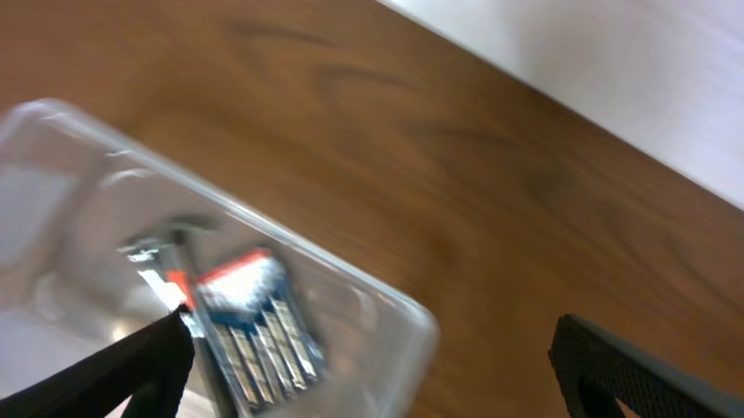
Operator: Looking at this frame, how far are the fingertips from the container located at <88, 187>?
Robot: 0.361m
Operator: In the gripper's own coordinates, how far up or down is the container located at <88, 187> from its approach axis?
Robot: down 0.055m
